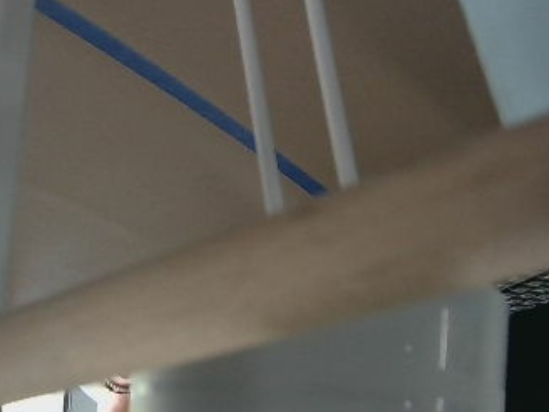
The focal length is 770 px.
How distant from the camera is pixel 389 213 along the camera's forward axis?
0.071 m

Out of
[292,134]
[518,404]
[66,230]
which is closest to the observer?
[292,134]

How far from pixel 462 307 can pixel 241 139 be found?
0.871 feet

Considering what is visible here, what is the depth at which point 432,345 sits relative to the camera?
0.113 m

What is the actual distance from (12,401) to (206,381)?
0.028 meters

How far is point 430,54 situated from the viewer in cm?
32.3

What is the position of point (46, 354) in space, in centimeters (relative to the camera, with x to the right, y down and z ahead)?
(-2.9, 1.9, 9.8)

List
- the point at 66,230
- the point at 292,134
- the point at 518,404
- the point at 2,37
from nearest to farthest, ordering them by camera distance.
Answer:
the point at 2,37 → the point at 292,134 → the point at 66,230 → the point at 518,404

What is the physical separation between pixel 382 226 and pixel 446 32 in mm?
256

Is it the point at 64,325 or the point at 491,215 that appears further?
the point at 64,325

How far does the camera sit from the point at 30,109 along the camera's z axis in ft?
1.125

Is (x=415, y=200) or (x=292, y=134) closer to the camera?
(x=415, y=200)

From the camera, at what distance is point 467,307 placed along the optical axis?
117 mm

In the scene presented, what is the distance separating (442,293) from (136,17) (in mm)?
242

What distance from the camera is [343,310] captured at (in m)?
0.079

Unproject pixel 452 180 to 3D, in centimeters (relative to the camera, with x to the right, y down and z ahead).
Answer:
(1.5, -0.2, 6.8)

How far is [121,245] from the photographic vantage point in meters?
0.476

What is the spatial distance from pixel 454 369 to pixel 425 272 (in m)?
0.050

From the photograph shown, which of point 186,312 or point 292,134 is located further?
point 292,134

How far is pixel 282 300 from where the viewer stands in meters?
0.079

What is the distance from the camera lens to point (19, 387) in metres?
0.105

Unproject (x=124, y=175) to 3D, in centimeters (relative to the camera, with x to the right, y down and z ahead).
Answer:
(-7.8, -1.6, 39.9)
